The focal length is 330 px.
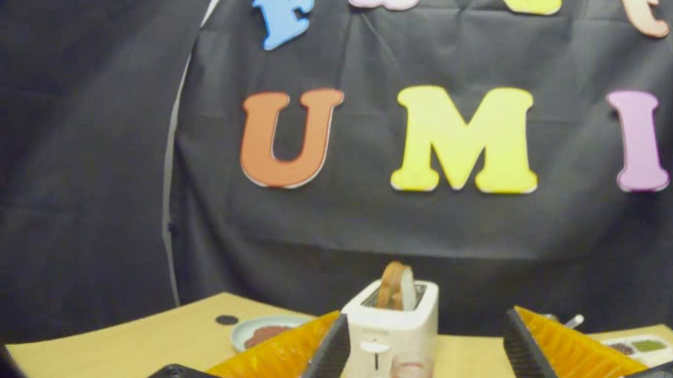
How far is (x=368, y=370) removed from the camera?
378 millimetres

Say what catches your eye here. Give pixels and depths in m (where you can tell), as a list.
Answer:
- small flat dish [642, 345]: 0.332 m
- white toaster [391, 339]: 0.370 m
- plate [245, 332]: 0.579 m
- wooden table [103, 363]

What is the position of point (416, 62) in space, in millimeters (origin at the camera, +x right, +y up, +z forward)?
(196, 388, 798)

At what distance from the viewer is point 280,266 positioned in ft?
2.749

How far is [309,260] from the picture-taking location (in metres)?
0.804

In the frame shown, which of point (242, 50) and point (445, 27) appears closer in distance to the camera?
point (445, 27)

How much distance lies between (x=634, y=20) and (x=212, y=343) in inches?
56.87

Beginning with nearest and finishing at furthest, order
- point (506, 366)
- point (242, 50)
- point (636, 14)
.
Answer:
point (506, 366) < point (636, 14) < point (242, 50)

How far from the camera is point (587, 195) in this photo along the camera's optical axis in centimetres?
56.2

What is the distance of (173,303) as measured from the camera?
961mm

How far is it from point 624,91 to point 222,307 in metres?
1.176

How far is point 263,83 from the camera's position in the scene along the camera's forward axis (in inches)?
39.13

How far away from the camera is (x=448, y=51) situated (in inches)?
30.29

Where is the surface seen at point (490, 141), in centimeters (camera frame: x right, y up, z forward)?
(34.7, 12.6, 68.3)

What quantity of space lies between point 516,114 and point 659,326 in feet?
2.241

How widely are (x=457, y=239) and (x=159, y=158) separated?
3.173ft

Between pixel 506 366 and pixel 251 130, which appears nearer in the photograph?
pixel 506 366

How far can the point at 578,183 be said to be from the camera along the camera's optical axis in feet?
1.892
